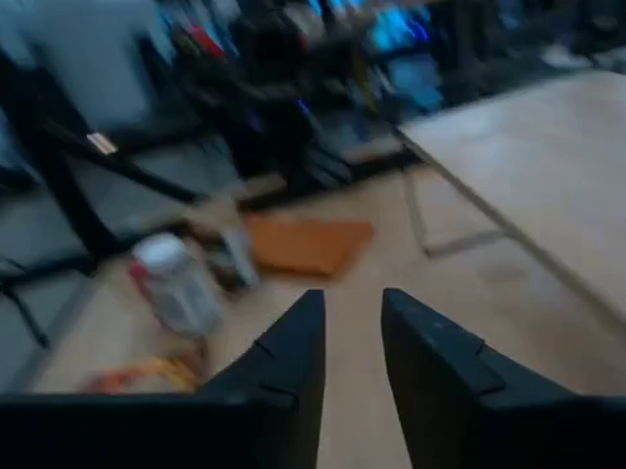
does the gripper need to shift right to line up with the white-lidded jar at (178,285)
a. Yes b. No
b
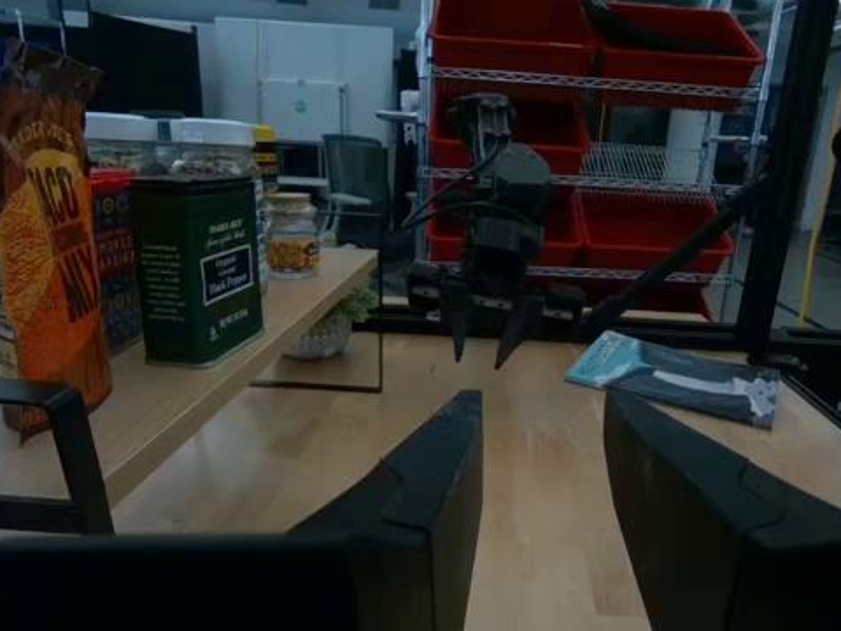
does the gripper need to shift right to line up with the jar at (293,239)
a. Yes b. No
b
